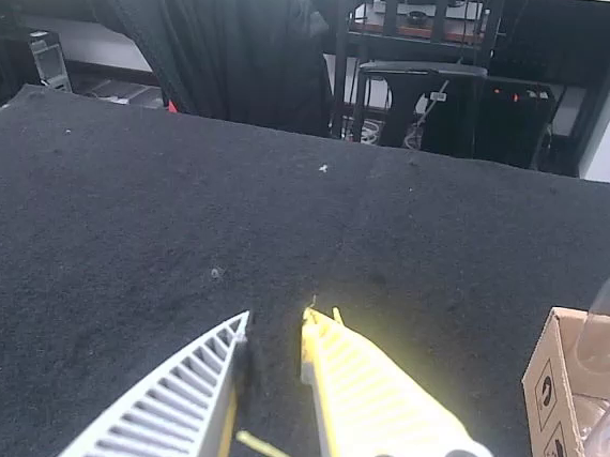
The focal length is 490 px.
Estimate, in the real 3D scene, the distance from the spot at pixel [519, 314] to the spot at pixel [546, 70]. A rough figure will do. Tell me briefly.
approx 1.5 m

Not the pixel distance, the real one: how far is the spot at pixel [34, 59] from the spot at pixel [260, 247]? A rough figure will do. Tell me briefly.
About 1.8 m apart.

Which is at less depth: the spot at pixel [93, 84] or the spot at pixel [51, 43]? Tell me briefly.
That's the spot at pixel [51, 43].

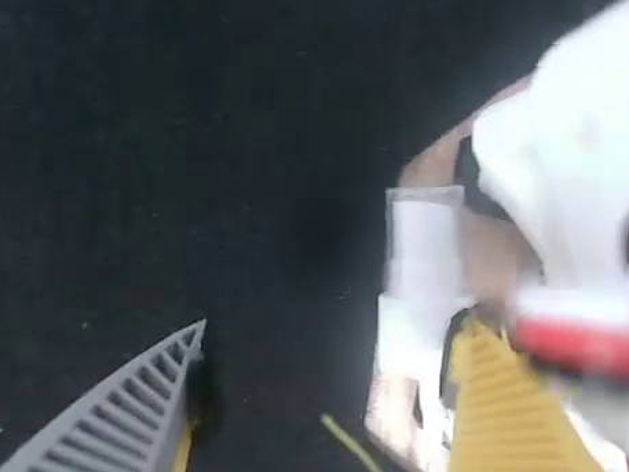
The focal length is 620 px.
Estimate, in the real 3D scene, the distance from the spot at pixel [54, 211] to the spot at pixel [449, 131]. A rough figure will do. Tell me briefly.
approx 0.1 m

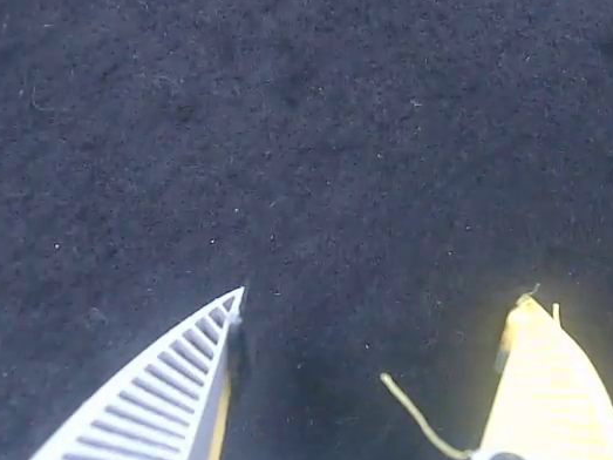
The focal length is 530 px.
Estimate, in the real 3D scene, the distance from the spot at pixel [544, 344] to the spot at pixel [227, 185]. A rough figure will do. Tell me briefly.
approx 0.1 m

